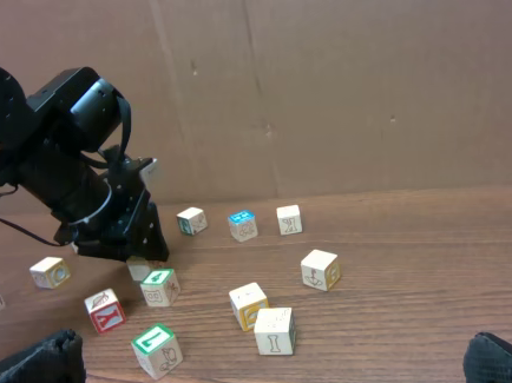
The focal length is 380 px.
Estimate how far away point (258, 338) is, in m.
0.331
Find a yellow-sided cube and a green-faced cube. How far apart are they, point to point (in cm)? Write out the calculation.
Yellow-sided cube: at (248, 296), depth ≈ 37.4 cm
Green-faced cube: at (159, 286), depth ≈ 41.7 cm
Offset across the image ≈ 10.1 cm
Depth offset = 41.7 - 37.4 = 4.3 cm
Distance = √(offset across the image² + depth offset²) = √(10.1² + 4.3²) = 11.0 cm
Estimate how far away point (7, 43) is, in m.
0.649
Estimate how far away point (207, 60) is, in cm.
58.7
